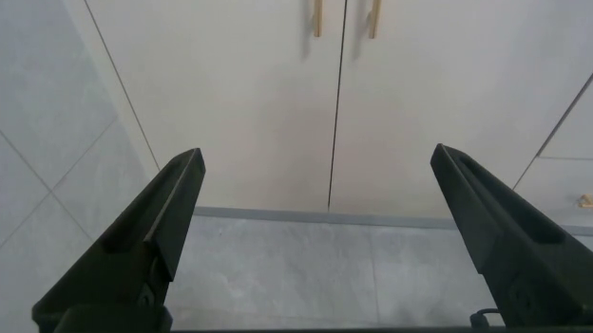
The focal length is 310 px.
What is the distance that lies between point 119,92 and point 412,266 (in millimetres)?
753

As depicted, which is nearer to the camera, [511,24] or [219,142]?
[511,24]

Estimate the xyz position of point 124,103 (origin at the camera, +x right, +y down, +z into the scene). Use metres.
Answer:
(-0.308, -0.112, 0.554)

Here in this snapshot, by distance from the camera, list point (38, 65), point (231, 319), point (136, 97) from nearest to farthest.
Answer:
1. point (38, 65)
2. point (136, 97)
3. point (231, 319)

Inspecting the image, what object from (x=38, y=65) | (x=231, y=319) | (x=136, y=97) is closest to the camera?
(x=38, y=65)

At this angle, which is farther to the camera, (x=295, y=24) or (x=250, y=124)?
(x=250, y=124)

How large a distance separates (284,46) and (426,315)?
25.39 inches

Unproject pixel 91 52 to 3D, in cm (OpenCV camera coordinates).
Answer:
(-32.8, -18.2, 49.6)

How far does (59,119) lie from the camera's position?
468 millimetres

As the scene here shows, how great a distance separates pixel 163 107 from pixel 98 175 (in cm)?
16.5

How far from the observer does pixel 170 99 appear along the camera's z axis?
21.68 inches

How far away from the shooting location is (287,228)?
854 mm

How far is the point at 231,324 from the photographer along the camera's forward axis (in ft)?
2.238

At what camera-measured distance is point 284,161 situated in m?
0.648

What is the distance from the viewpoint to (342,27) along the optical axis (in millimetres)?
452

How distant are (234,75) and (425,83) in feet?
1.028

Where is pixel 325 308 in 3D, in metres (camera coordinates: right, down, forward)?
(0.066, 0.326, 0.705)

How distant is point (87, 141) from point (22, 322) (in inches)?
10.90

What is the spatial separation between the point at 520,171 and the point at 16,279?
886 millimetres

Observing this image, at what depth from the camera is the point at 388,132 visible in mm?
582

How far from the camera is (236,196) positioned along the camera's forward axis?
0.739m

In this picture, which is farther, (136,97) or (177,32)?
(136,97)

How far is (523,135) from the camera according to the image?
0.575 m
